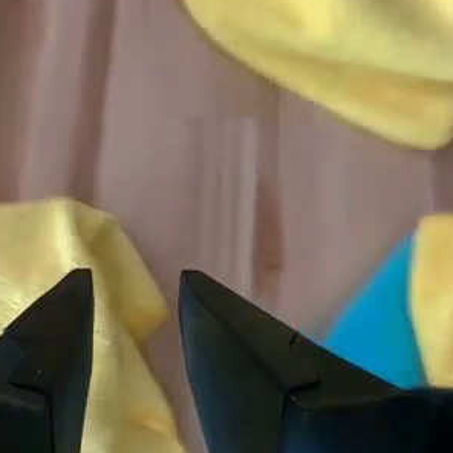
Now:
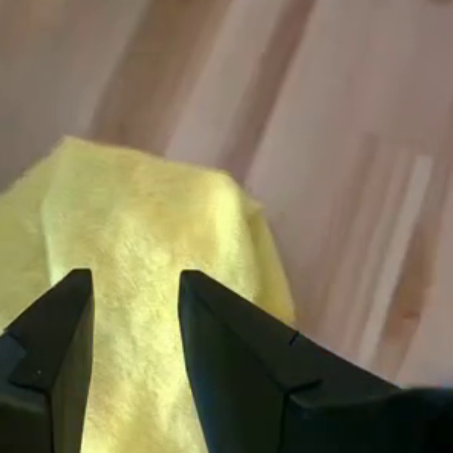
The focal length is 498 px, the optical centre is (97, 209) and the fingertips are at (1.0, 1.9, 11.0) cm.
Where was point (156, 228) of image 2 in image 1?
[11, 272]
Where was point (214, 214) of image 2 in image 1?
[56, 245]
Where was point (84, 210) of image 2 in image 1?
out of view
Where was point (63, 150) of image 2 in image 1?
out of view
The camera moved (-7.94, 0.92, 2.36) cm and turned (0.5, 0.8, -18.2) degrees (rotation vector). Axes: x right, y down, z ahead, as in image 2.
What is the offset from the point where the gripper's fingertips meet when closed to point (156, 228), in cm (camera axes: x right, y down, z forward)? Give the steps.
In image 1: (11, 272)
Lens distortion: small
Corrected for the turn = (11, 272) rotated by (-0.5, -0.8, 18.2) degrees = (-12, 245)
Parallax in x = -12 - 156 = -168 px
Pixels from centre = -12 - 97 = -109 px
Depth = (focal length * move right - pixels from centre * move ahead) / parallax = (498 * (-7.94) - (-109) * 2.36) / (-168) = (-3954.12 - (-257.24)) / (-168) = -3696.88 / (-168) = 22.0 cm
Right of the camera = (x - centre x) * depth / focal length = (156 - 97) * 22.0 / 498 = 2.6 cm
Down from the camera = (y - centre y) * depth / focal length = (228 - 209) * 22.0 / 498 = 0.8 cm
From the fingertips = (right, down, depth) - fingertips = (2.6, 0.8, 22.0) - (1.0, 1.9, 11.0) = (1.6, -1.1, 11.0) cm
Between the fingers? no
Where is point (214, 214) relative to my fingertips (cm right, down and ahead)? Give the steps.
In image 1: (56, 245)
Lens distortion: small
Corrected for the turn = (56, 245) rotated by (-0.5, -0.8, 18.2) degrees = (39, 234)
Parallax in x = 39 - 214 = -175 px
Pixels from centre = 39 - 97 = -58 px
Depth = (focal length * move right - pixels from centre * move ahead) / parallax = (498 * (-7.94) - (-58) * 2.36) / (-175) = (-3954.12 - (-136.88)) / (-175) = -3817.24 / (-175) = 21.8 cm
Right of the camera = (x - centre x) * depth / focal length = (214 - 97) * 21.8 / 498 = 5.1 cm
Down from the camera = (y - centre y) * depth / focal length = (214 - 209) * 21.8 / 498 = 0.2 cm
From the fingertips = (right, down, depth) - fingertips = (5.1, 0.2, 21.8) - (1.0, 1.9, 11.0) = (4.1, -1.7, 10.8) cm
Between the fingers? no
